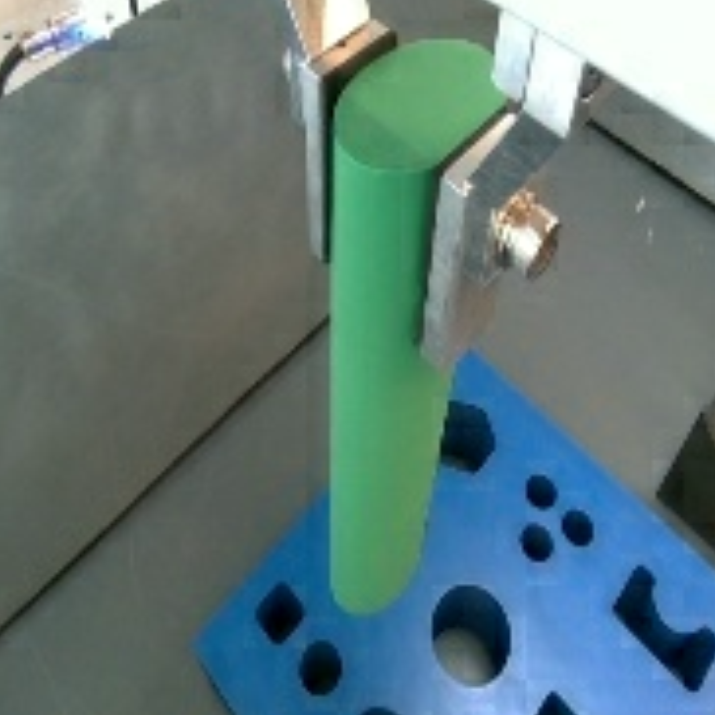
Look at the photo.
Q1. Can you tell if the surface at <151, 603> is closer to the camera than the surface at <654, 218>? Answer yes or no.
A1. Yes

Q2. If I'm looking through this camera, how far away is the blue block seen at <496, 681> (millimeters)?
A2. 316 millimeters

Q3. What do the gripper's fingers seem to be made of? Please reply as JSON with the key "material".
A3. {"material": "metal"}

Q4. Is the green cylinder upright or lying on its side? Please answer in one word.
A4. Upright

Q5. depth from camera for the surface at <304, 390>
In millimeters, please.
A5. 473 millimeters

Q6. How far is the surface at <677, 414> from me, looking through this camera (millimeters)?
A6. 453 millimeters

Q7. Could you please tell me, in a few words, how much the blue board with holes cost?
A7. Can't tell from the photo.

